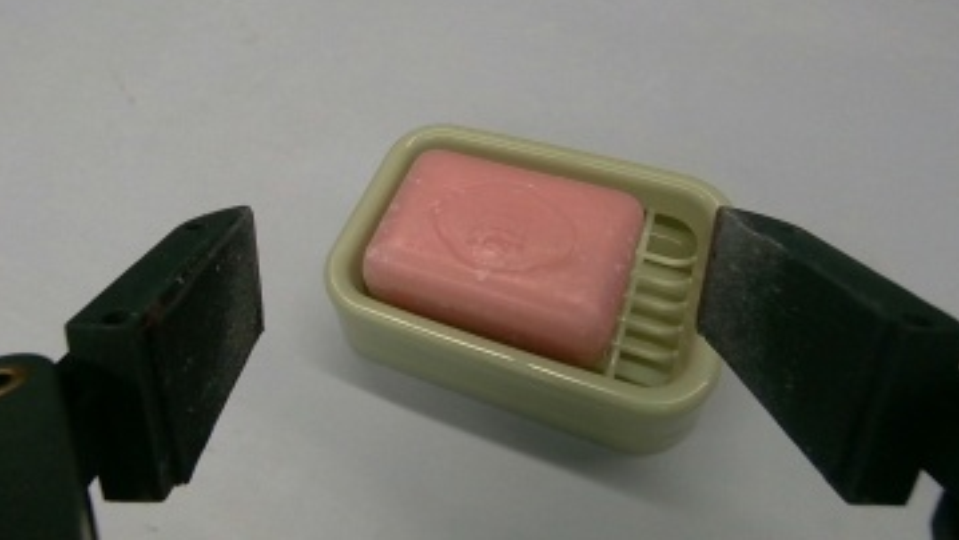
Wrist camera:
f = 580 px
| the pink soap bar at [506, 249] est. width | 0.07m |
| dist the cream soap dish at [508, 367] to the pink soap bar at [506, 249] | 0.03m |
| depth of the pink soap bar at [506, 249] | 0.17m |
